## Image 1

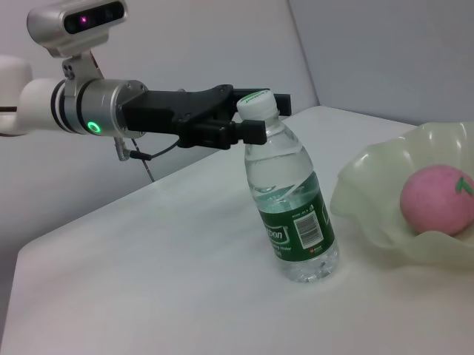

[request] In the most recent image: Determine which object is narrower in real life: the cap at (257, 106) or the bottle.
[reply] cap
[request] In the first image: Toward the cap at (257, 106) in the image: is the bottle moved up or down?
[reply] up
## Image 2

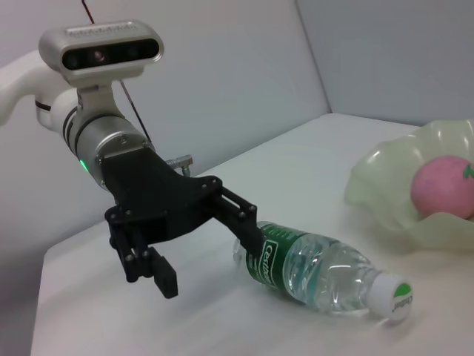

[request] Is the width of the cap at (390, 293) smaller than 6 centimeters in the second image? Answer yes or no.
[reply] yes
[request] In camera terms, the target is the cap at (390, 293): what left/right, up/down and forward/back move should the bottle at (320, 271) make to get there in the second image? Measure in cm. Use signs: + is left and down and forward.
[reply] (-4.2, +0.7, -4.1)
